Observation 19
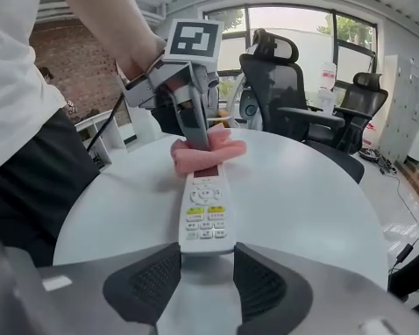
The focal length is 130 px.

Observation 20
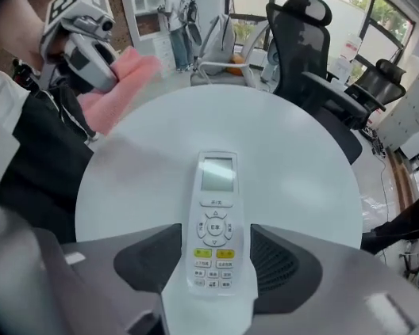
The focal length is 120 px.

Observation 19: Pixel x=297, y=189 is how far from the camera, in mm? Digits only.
164
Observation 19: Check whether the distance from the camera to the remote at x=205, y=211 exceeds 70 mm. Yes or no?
yes
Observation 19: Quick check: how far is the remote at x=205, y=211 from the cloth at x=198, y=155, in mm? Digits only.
83
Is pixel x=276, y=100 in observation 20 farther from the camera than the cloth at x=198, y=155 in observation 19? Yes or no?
yes
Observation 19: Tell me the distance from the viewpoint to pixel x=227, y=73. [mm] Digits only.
2605
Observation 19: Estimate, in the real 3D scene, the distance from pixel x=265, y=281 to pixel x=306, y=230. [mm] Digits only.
88
